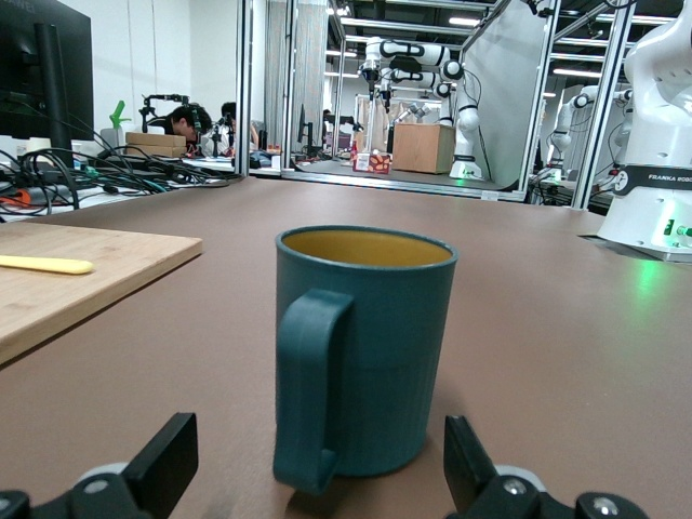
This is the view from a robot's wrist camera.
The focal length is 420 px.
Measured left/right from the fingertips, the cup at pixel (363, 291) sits 1.6 centimetres right.
